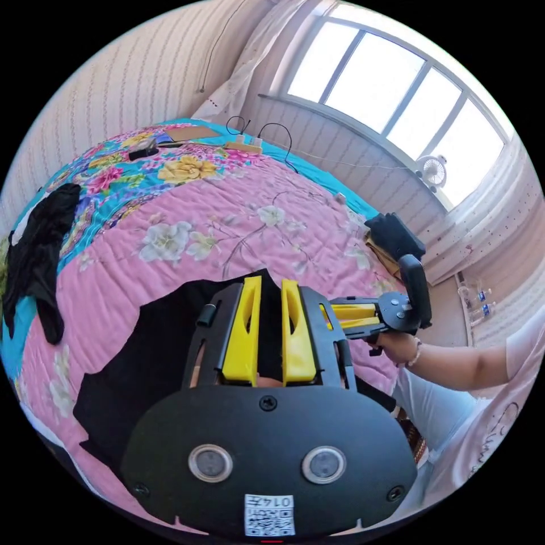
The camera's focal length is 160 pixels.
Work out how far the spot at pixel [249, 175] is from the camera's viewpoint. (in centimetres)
Approx. 55.7cm
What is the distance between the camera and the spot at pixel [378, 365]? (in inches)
Approx. 12.9in
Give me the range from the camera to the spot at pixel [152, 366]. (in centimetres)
Approx. 19.7cm
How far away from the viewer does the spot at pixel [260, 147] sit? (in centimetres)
Approx. 70.7cm
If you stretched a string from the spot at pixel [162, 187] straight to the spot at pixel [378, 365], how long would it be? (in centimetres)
Approx. 82.5cm
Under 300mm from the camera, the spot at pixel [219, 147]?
No
